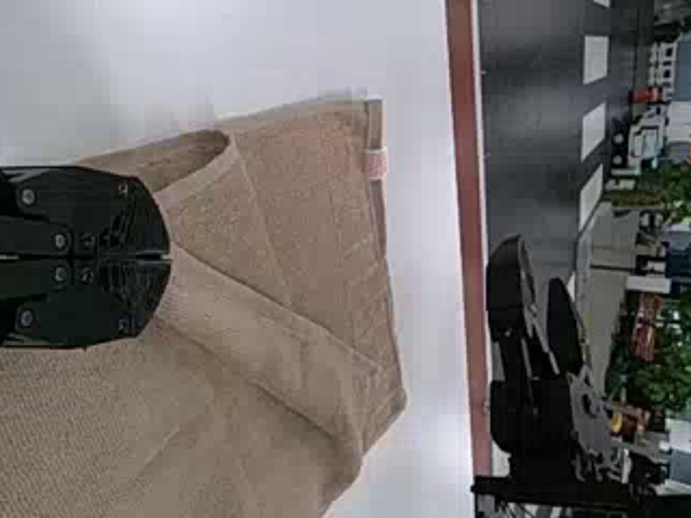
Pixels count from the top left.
Report the depth value at the surface at (271, 339).
33 centimeters.
Report the depth value at the surface at (409, 389).
56 centimeters.
Report the depth value at the surface at (540, 178).
433 centimeters.
Report the depth value at the surface at (72, 132).
23 centimeters.
Report the depth value at the surface at (597, 33).
615 centimeters.
Report the depth value at the surface at (348, 180).
39 centimeters.
